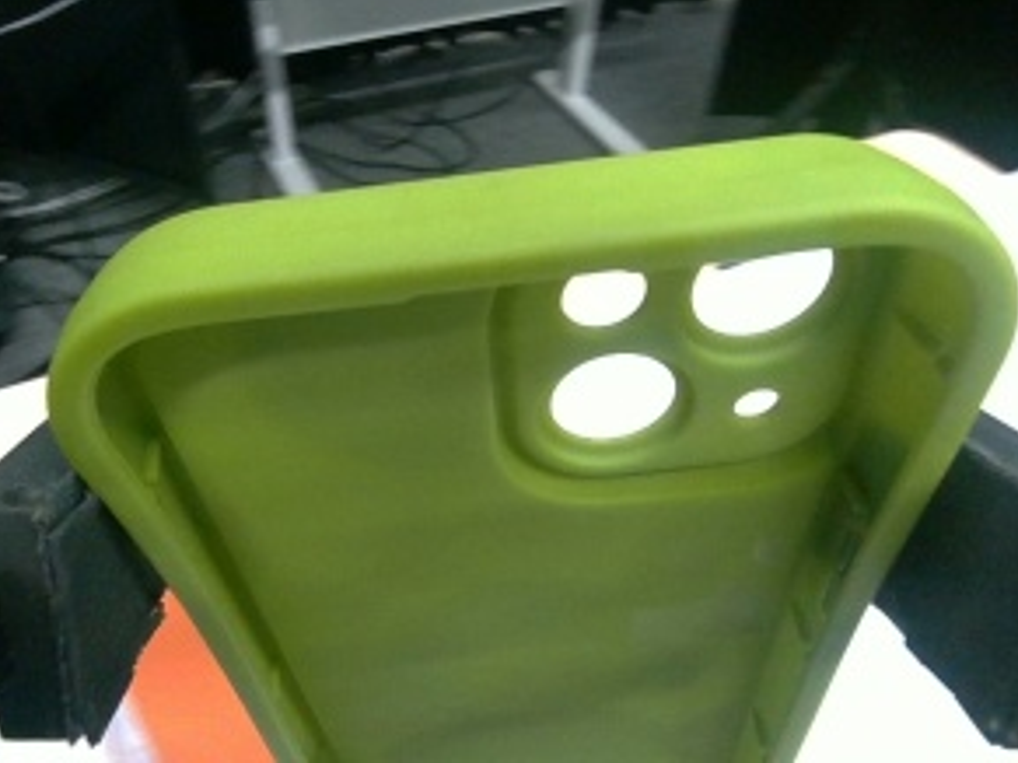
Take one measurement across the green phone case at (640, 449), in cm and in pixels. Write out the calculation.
Actual size: about 8.1 cm
Opposite edges: (61, 449), (956, 449)
Size in the image = 956 - 61 = 895 px
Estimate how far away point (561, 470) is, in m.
0.083
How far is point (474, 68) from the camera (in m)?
2.008
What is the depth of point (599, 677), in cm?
10.8
